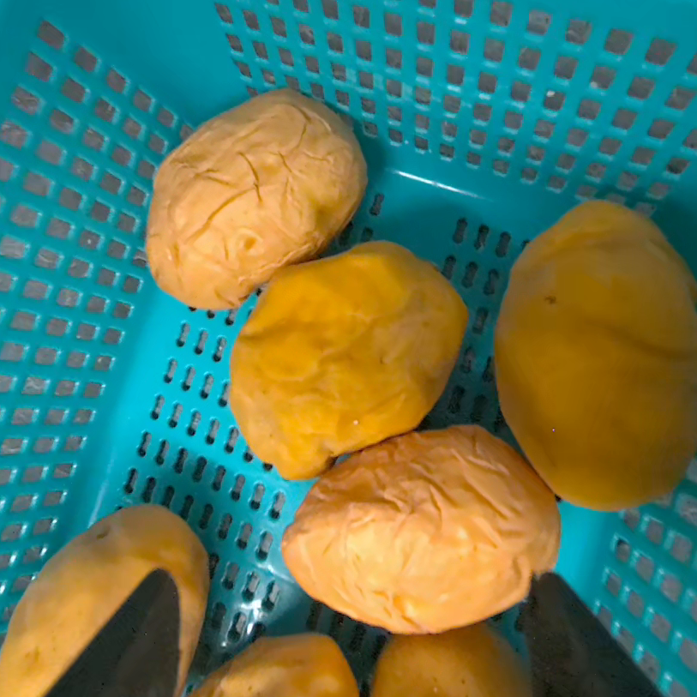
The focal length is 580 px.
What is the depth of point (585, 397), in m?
0.16
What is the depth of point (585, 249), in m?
0.17
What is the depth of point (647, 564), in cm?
19.2
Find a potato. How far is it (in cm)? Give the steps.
Position in the image: (423, 533)
Opposite edges: (293, 577), (549, 491)
Size in pixels = sqrt((549 - 293)^2 + (577 - 491)^2) = 270 px
Actual size: about 8.3 cm
Distance from the camera = focal length * actual size / size in pixels = 580 * 8.3 / 270 = 17.8 cm
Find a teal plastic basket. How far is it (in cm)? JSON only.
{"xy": [555, 55], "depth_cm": 15.6}
